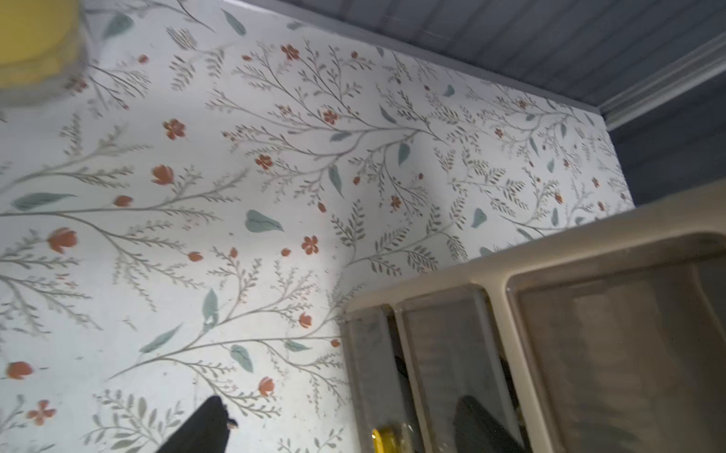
Query: Of the point at [534, 107] and the point at [165, 360], which lies nearer to the camera?
Result: point at [165, 360]
Query: How far from the camera would you say the point at [234, 322] is? In cm, please. Digits only.
Result: 22.7
Query: The point at [62, 218] and the point at [309, 140]: how much farther off is the second one? In cm, please. Digits only.
Result: 11.1
Query: What's the distance from my viewpoint to the point at [635, 172]? In cm, please. Digits only.
Result: 64.1
Query: Now find how far the point at [234, 322] is from the point at [165, 360]. In cm, please. Digits only.
Result: 4.9
Query: depth of the point at [100, 59]
In cm, please. Digits only.
Result: 23.4
Query: how far the point at [62, 218] from the point at [635, 172]
In cm, please. Digits only.
Result: 84.6
Query: Not the pixel distance, the real one: how far is the point at [309, 140] from the point at [100, 59]? In cm, please. Digits only.
Result: 17.4
